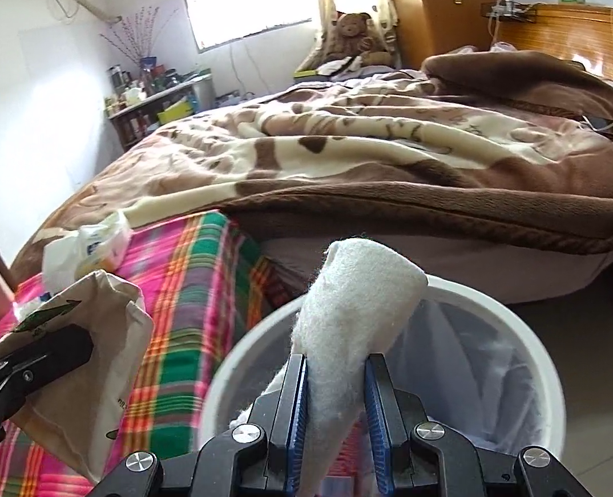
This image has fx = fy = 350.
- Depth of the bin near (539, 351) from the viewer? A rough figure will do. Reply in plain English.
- Around 0.19 meters.
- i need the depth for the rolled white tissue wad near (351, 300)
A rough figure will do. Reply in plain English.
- The depth is 0.12 meters.
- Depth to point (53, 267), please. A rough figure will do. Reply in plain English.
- About 0.41 meters from the camera.
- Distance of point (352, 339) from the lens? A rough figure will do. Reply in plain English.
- 0.11 meters or so.
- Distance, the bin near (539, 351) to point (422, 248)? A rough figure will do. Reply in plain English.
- Straight line: 0.34 meters.
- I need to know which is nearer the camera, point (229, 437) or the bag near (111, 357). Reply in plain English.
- Point (229, 437) is nearer the lens.
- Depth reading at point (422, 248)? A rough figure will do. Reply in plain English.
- Roughly 0.52 meters.
